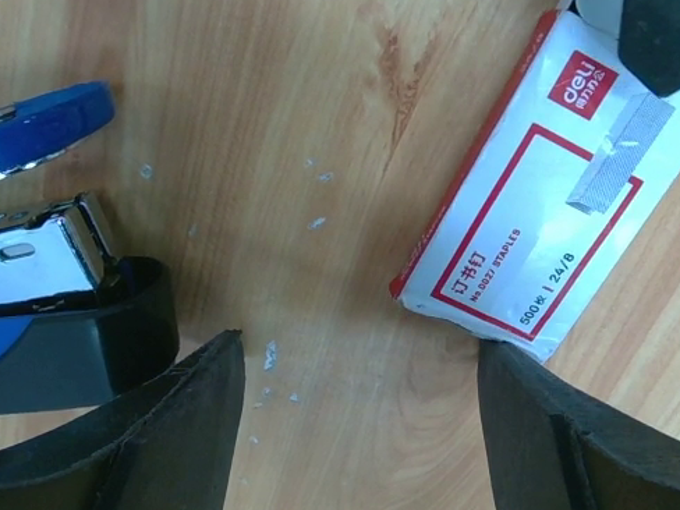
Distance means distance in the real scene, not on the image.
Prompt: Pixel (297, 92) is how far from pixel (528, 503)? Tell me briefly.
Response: Straight-line distance, pixel (528, 503) to pixel (297, 92): 3.6 inches.

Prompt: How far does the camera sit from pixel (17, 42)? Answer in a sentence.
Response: The camera is separated from pixel (17, 42) by 5.1 inches.

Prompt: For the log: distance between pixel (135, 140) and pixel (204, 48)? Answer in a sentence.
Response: Pixel (135, 140) and pixel (204, 48) are 1.0 inches apart.

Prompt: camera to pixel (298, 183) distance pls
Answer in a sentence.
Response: The depth of pixel (298, 183) is 5.4 inches.

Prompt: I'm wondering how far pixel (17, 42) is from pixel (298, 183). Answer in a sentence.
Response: From pixel (298, 183) to pixel (17, 42) it is 2.6 inches.

